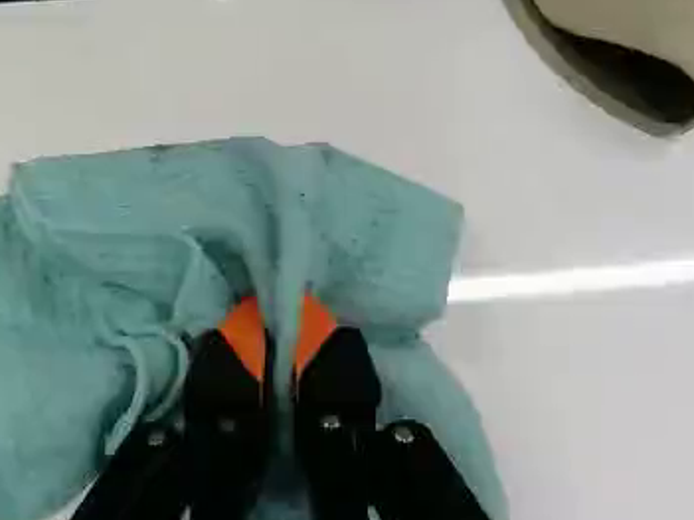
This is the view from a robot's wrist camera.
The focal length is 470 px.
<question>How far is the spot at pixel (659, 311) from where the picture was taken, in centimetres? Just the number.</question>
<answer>24.4</answer>
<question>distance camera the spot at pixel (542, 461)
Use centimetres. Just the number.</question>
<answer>20.4</answer>
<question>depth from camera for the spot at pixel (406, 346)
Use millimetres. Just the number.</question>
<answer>198</answer>
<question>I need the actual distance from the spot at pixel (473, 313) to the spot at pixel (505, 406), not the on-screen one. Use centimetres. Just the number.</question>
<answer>4.2</answer>
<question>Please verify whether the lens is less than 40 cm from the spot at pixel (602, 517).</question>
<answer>yes</answer>
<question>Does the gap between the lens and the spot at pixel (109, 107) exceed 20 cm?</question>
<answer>yes</answer>
